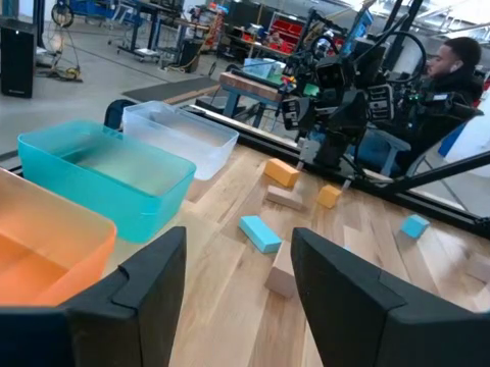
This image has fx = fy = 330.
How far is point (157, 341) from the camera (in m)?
0.072
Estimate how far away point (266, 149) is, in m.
0.772
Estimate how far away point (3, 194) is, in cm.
30.8
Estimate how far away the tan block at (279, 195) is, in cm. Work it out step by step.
Real span ~ 6.2 cm
Edge pixels: (267, 191), (302, 203)
Span in pixels = sqrt((302 - 267)**2 + (203 - 191)**2) = 37 px
Distance from the camera = focal length * real span / span in pixels = 330 * 6.2 / 37 = 55.3 cm
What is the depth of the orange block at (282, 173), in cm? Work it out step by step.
Real span ~ 6.6 cm
Edge pixels: (266, 163), (295, 181)
Span in pixels = sqrt((295 - 266)**2 + (181 - 163)**2) = 34 px
Distance from the camera = focal length * real span / span in pixels = 330 * 6.6 / 34 = 64.1 cm
